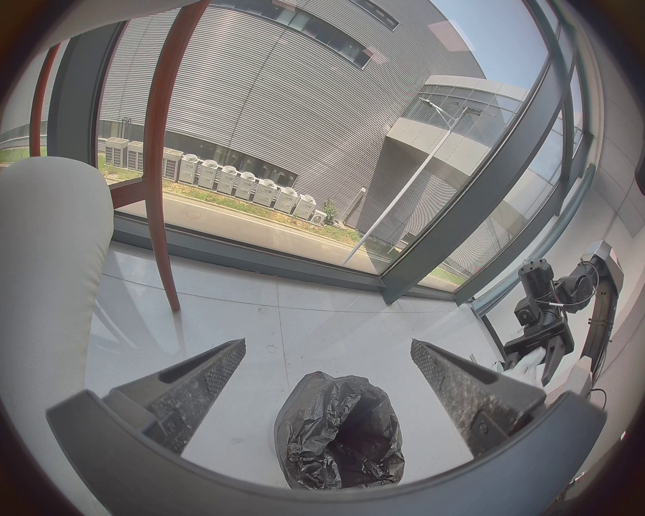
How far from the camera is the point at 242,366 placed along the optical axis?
40.0 centimetres

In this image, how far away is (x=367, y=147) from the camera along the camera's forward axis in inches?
19.18

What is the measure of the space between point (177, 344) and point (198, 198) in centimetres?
42.9

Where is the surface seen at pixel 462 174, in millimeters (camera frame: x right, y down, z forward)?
(643, -384, 623)

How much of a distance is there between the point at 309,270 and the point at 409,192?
0.530 metres

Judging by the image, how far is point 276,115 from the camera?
1.207ft

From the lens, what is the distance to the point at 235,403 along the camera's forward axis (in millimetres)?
321

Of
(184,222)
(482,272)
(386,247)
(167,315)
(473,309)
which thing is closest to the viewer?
(167,315)

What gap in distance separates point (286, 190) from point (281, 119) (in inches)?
8.52

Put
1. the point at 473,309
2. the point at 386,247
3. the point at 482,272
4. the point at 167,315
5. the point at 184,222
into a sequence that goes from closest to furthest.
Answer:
1. the point at 167,315
2. the point at 184,222
3. the point at 386,247
4. the point at 482,272
5. the point at 473,309

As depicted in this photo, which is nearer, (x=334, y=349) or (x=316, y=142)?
(x=316, y=142)

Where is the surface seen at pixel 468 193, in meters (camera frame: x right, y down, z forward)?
(0.691, -0.307, 0.644)

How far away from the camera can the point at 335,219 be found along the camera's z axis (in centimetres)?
66.2

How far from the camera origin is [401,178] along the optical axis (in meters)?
0.593

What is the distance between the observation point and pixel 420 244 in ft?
2.755

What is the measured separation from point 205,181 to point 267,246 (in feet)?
1.076

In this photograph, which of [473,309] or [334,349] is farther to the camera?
[473,309]

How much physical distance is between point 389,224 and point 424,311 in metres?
0.799

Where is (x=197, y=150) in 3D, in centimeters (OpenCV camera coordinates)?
(-34.6, -29.8, 36.8)

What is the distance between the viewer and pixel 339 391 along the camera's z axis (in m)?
0.256

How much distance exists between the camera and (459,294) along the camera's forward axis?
1.694 meters

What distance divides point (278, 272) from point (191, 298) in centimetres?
32.5
